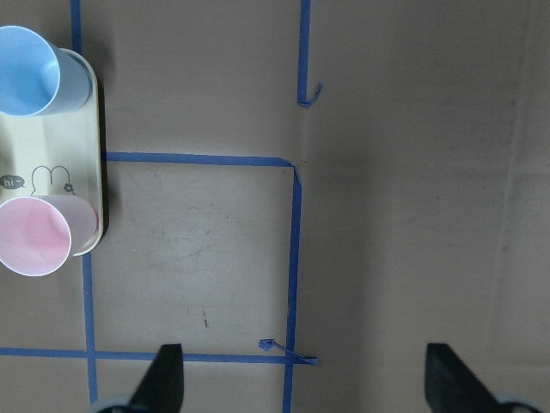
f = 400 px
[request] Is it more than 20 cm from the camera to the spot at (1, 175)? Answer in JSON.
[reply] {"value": true}
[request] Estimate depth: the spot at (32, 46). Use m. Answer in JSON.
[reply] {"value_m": 0.380}
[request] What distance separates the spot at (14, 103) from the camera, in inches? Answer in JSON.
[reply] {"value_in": 15.0}
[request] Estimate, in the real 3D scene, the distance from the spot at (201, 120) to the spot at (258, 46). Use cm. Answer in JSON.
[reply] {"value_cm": 9.8}
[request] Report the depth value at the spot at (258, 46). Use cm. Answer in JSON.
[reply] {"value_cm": 42.2}
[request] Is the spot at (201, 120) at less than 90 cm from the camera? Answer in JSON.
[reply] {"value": true}
